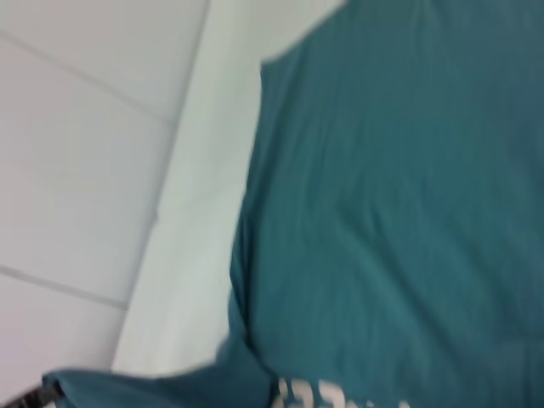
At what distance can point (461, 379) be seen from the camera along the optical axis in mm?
337

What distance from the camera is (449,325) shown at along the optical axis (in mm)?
359

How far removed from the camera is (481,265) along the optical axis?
35.5 cm

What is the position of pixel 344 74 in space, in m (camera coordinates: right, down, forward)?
(0.078, -0.153, 0.600)

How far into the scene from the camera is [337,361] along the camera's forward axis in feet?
1.44

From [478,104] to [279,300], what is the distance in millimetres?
275

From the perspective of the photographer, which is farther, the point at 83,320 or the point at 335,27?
the point at 83,320

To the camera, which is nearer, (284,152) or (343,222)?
(343,222)

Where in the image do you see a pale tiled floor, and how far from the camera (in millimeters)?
[76,128], 1001 millimeters

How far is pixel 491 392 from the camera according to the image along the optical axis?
31.6cm

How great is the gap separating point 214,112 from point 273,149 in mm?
301

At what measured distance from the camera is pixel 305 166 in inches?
23.75

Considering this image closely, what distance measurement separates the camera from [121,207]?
1033mm

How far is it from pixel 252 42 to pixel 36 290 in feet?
1.90

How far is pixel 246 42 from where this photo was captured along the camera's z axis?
3.053ft

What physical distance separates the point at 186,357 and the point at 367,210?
374mm

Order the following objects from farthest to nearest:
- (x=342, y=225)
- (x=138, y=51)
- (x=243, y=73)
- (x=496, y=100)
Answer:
1. (x=138, y=51)
2. (x=243, y=73)
3. (x=342, y=225)
4. (x=496, y=100)

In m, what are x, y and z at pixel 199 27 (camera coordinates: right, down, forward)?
(-0.181, -0.415, 1.206)
